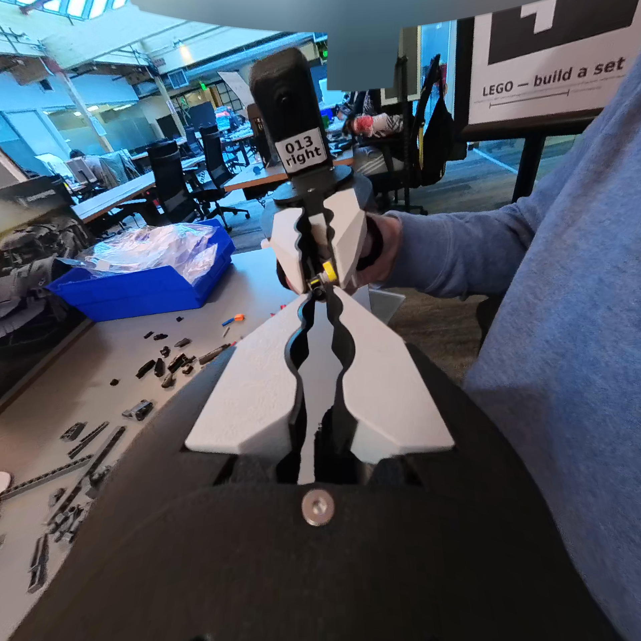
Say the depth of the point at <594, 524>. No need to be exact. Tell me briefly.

14cm, roughly.

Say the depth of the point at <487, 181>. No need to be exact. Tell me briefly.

261cm, roughly.

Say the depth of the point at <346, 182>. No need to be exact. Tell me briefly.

22cm, roughly.

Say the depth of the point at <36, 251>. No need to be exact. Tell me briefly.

53cm, roughly.

